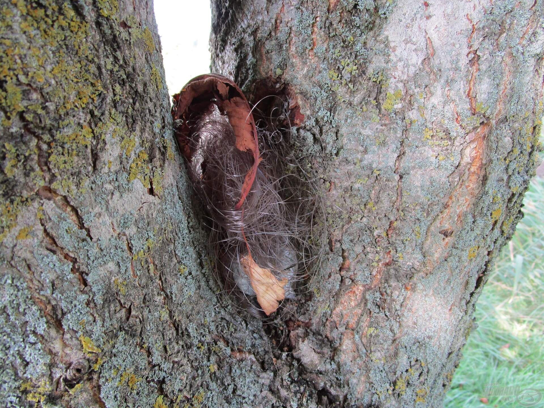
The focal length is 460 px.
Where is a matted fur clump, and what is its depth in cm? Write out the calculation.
Location: (247, 196)
Opposite edges: (203, 75), (286, 297)
Span in the image = √((286 − 203)² + (297 − 75)²) = 237 px
True span ≈ 15.6 cm
Distance from the camera = focal length × true span ÷ span in the image = 460 × 15.6 ÷ 237 = 30.3 cm
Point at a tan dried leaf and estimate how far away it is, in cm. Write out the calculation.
Location: (264, 284)
Opposite edges: (245, 255), (277, 306)
Span in the image = √((277 − 245)² + (306 − 255)²) = 60 px
True span ≈ 4.0 cm
Distance from the camera = focal length × true span ÷ span in the image = 460 × 4.0 ÷ 60 = 30.7 cm
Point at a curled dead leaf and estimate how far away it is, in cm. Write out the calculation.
Location: (227, 106)
Opposite edges: (190, 80), (255, 173)
Span in the image = √((255 − 190)² + (173 − 80)²) = 113 px
True span ≈ 6.8 cm
Distance from the camera = focal length × true span ÷ span in the image = 460 × 6.8 ÷ 113 = 27.7 cm
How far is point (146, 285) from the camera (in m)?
0.242
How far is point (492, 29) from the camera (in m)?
0.245
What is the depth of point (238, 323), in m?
0.288
